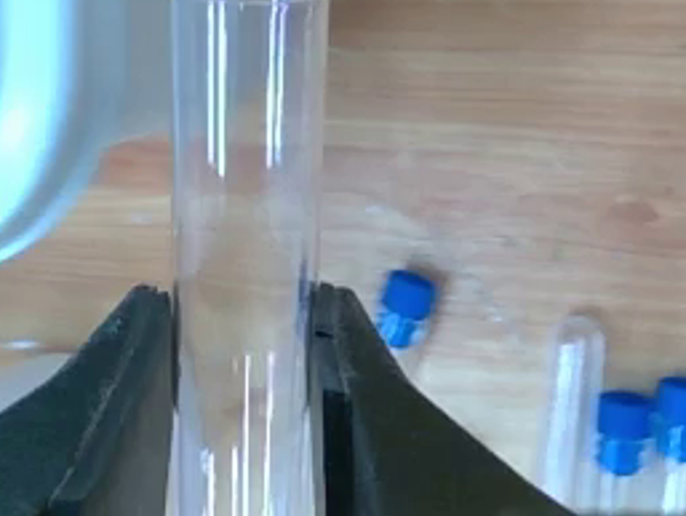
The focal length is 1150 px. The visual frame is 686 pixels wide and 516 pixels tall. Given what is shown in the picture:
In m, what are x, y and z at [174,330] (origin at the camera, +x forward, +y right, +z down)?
(0.147, -0.022, 0.009)

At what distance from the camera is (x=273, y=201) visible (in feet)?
0.453

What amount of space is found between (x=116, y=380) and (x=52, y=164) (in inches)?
2.06

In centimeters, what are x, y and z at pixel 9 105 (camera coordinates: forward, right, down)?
(15.1, -4.5, -2.1)

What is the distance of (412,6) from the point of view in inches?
10.99

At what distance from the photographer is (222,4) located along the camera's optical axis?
12.9cm

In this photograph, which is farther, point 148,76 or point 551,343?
point 551,343

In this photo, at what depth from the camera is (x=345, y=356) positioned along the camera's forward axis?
0.117 meters

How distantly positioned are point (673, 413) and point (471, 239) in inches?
2.41

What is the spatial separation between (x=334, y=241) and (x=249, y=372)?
0.149 metres

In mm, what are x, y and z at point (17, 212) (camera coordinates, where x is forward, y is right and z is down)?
(156, -45, -6)

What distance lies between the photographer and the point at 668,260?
0.880ft

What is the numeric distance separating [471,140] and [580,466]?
0.082m

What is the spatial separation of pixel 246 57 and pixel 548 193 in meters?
0.157

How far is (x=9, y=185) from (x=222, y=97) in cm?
3.9

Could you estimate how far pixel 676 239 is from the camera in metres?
0.267

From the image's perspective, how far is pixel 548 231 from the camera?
27.6 centimetres

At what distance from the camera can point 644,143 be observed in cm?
26.6

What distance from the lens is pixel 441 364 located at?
0.290 metres
